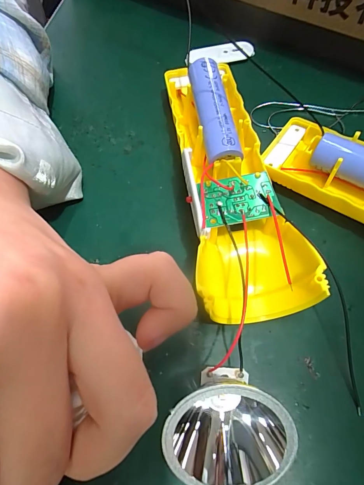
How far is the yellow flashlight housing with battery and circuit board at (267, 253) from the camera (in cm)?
16.0
